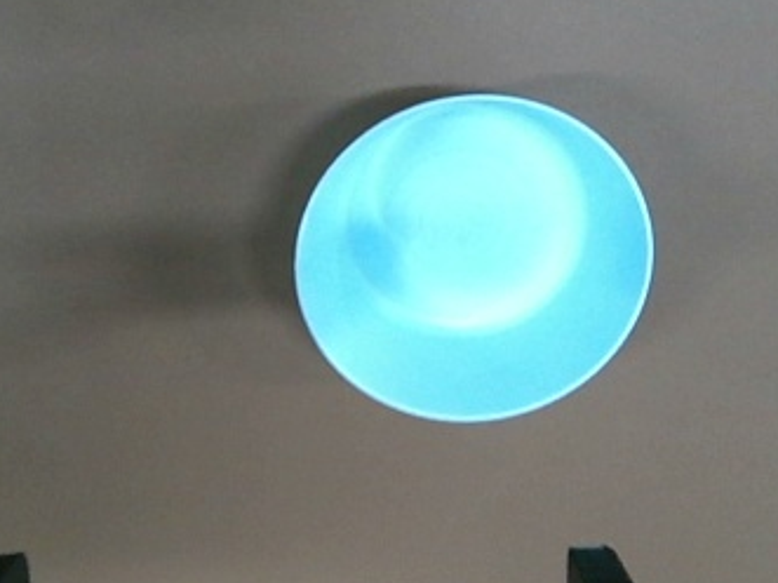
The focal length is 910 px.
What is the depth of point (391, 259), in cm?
35.3
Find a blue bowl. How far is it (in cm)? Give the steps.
Location: (473, 266)
Edge pixels: (350, 381), (596, 135)
Apparent span = √((596 − 350)² + (381 − 135)²) = 348 px
Real span ≈ 12.5 cm
Distance from the camera = focal length × real span ÷ apparent span = 910 × 12.5 ÷ 348 = 32.7 cm
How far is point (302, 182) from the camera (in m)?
0.345
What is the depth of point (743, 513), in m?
0.399
